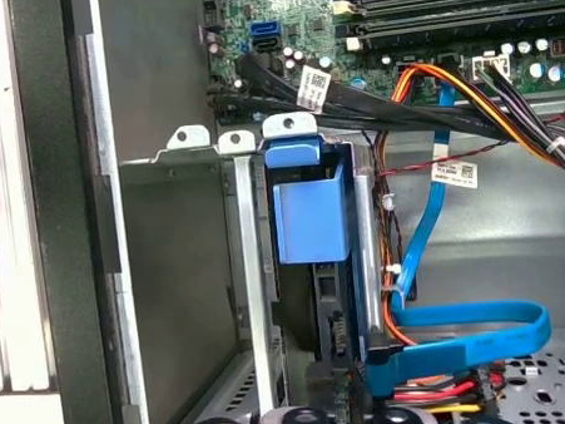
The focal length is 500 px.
Prompt: Which one is less deep in the scene, the point at <194, 207> or the point at <18, 24>?
Response: The point at <18, 24> is closest.

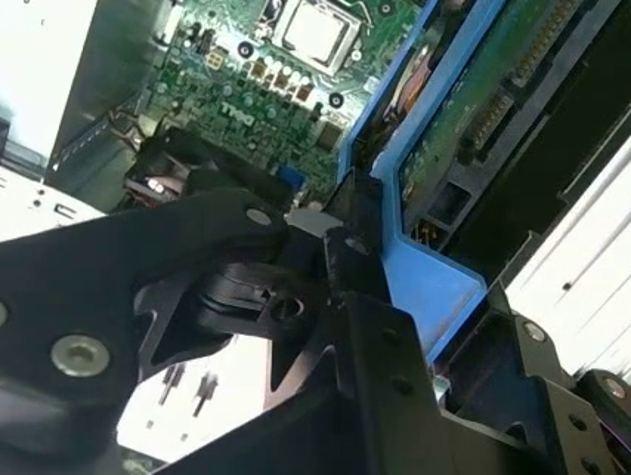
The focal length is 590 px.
Prompt: Which one is less deep in the scene, the point at <19, 21> or the point at <226, 83>?
Response: The point at <19, 21> is closest.

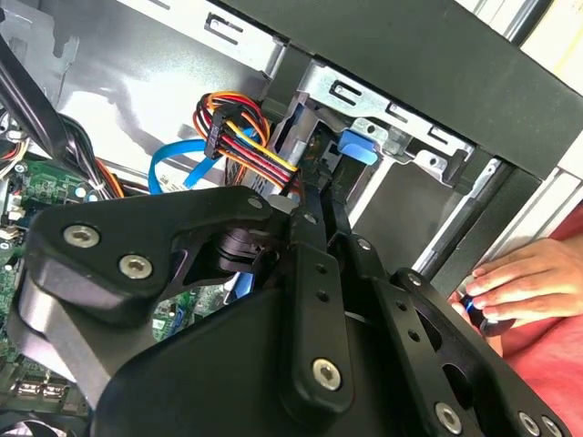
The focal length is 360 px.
Prompt: Which one is less deep in the scene, the point at <69, 150> or the point at <405, 42>?
Response: The point at <405, 42> is closest.

